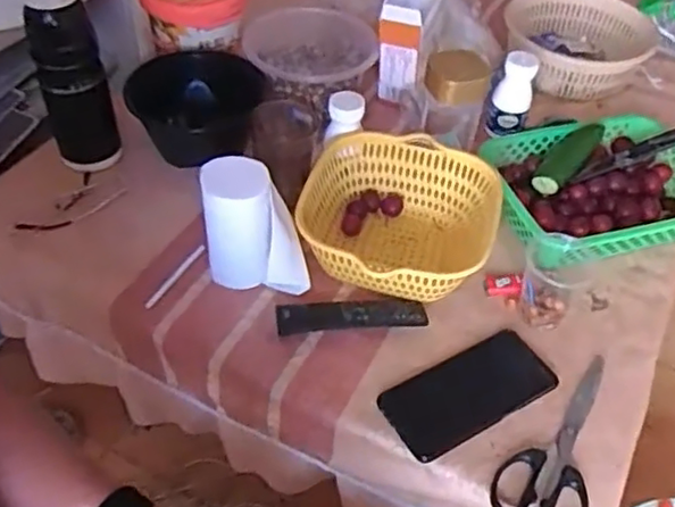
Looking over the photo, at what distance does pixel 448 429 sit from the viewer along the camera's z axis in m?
0.624

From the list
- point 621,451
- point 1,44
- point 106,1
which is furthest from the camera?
point 106,1

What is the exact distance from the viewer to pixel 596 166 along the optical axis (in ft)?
2.707

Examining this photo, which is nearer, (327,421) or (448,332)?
(327,421)

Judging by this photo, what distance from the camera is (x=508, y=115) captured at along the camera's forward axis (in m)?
0.886

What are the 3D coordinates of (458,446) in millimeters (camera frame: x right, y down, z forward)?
(106, 168, 615)

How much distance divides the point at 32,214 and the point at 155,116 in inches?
6.75

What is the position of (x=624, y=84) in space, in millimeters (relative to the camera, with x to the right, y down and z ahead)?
(409, -241, 1002)

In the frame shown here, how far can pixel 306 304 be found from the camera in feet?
2.321

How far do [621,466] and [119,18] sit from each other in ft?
2.842

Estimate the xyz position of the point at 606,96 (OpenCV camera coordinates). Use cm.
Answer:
(38.0, -22.2, 99.3)

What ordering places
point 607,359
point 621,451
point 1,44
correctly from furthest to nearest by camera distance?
1. point 1,44
2. point 607,359
3. point 621,451

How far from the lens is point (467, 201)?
786 mm

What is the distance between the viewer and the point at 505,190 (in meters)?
0.746

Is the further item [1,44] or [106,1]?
[106,1]

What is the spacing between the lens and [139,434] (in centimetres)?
105.3

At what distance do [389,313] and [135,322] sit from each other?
249 mm

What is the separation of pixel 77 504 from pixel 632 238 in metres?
0.588

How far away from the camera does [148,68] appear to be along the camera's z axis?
2.744 feet

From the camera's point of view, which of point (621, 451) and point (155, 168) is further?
point (155, 168)

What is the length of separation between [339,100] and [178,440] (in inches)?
23.05

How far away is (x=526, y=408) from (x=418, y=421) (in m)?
0.103

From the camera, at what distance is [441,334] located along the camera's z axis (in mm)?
697
